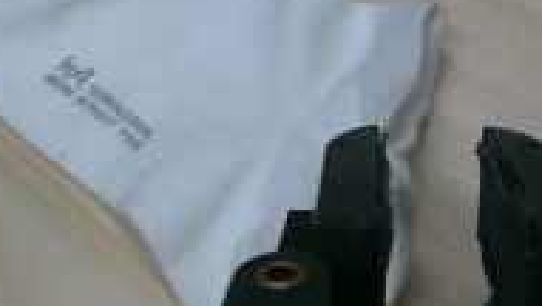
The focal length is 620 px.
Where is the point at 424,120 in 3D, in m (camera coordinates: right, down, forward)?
(0.037, -0.008, 0.147)

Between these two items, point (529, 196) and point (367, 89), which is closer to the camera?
point (529, 196)

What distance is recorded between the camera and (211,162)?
6.28 inches

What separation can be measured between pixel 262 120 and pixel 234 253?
36 millimetres

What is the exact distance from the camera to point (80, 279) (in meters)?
0.155

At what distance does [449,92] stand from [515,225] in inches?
3.12

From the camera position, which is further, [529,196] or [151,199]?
[151,199]

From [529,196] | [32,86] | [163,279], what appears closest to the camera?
[529,196]

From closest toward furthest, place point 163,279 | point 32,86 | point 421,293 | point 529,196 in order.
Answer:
1. point 529,196
2. point 421,293
3. point 163,279
4. point 32,86

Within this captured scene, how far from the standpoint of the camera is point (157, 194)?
0.160m

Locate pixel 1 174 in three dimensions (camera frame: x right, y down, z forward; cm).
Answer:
(-7.0, 0.6, 17.7)

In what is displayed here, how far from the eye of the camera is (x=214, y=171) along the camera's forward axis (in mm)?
158

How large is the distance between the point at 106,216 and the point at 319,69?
64 millimetres

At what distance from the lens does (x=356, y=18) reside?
158 mm

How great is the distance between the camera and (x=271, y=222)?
5.63 inches

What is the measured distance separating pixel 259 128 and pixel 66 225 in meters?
0.053

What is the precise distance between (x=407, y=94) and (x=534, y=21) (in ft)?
0.140

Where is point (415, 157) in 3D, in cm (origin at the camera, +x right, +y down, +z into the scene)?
(3.4, 0.1, 14.3)

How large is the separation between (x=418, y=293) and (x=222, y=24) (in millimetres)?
95

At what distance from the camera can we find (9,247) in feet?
0.542

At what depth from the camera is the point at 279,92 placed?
163 millimetres

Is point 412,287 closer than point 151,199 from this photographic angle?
Yes

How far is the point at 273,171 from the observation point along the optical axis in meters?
0.152
